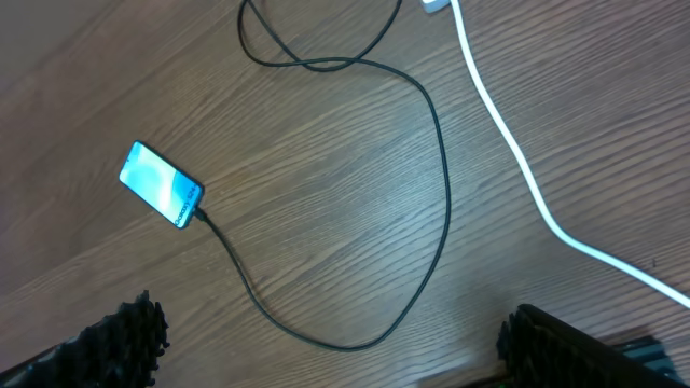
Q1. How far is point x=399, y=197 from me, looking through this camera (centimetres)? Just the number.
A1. 42.3

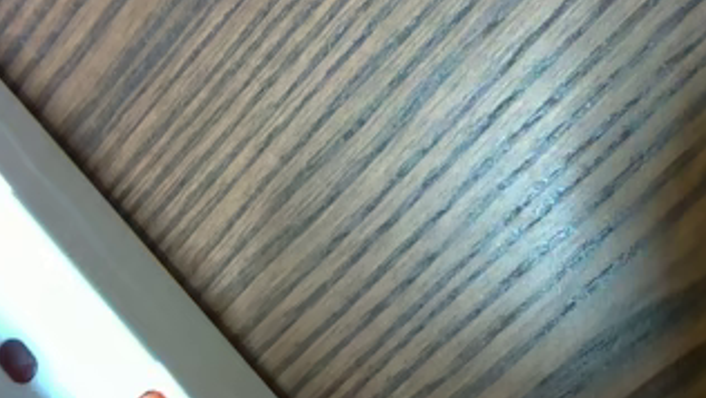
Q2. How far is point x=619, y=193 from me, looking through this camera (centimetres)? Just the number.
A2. 9.8

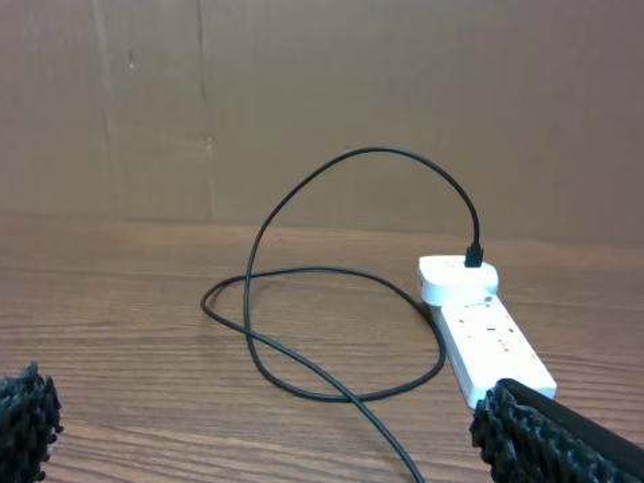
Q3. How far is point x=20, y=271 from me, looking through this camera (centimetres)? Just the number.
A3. 48.8

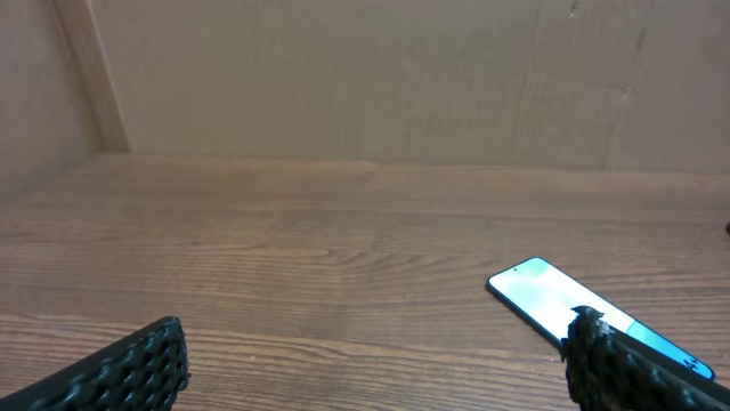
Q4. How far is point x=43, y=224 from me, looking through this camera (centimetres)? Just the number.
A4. 46.6

